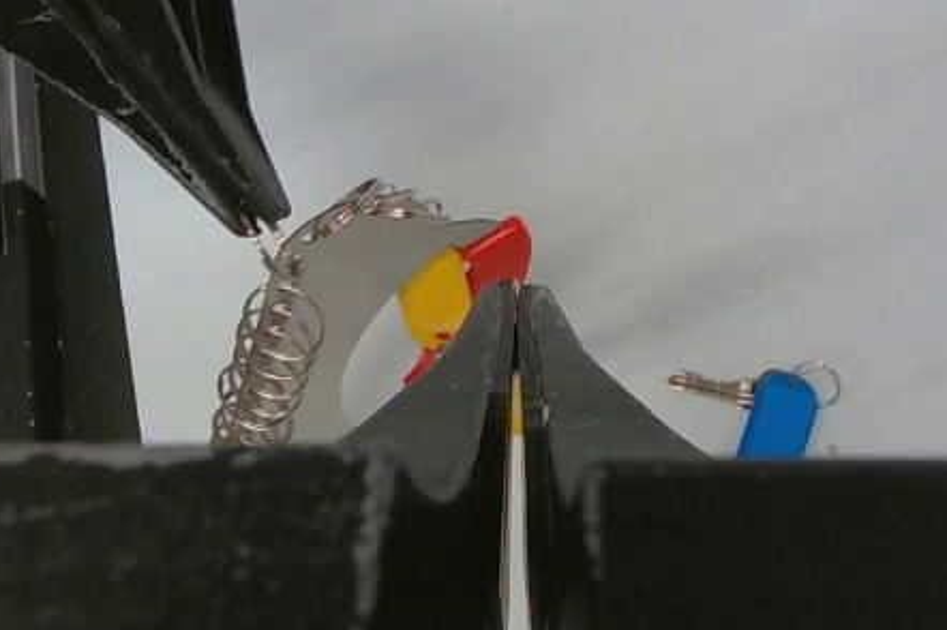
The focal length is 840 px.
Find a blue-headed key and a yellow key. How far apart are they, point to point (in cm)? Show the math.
Blue-headed key: pixel (783, 416), depth: about 30.5 cm
Yellow key: pixel (436, 298), depth: about 22.8 cm
Offset across the image: about 12.9 cm
Depth offset = 30.5 - 22.8 = 7.7 cm
Straight-line distance = sqrt(offset across the image^2 + depth offset^2) = sqrt(12.9^2 + 7.7^2) = 15.0 cm
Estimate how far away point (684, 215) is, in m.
0.359
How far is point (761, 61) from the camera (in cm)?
39.5
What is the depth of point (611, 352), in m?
0.332
